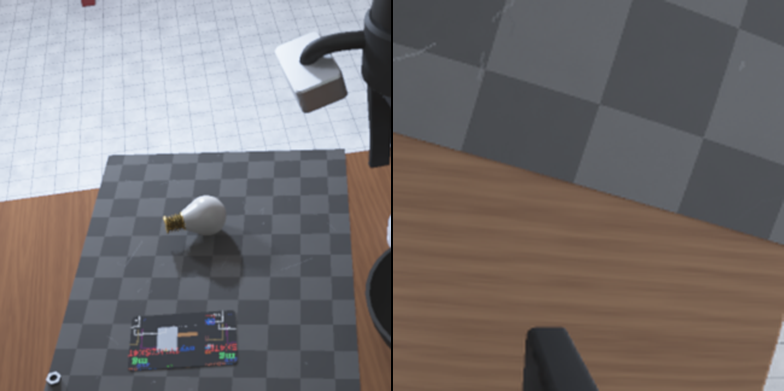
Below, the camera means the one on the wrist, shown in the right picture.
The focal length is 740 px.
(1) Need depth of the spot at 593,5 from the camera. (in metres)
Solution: 0.152 metres
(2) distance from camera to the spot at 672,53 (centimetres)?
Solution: 15.9 centimetres
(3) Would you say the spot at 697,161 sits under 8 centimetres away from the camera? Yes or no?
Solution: no
